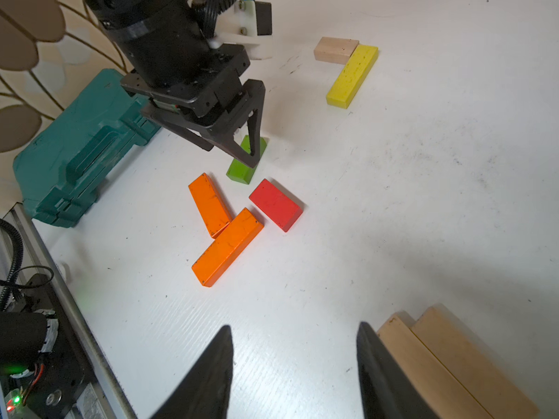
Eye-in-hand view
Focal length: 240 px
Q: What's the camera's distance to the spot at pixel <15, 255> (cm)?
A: 35.2 cm.
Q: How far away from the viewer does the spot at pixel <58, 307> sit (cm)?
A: 32.5 cm.
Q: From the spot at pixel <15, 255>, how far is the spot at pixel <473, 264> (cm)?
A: 56.6 cm.
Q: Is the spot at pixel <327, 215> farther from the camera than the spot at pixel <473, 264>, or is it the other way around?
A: The spot at pixel <327, 215>.
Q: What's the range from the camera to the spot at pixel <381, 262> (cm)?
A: 21.8 cm.
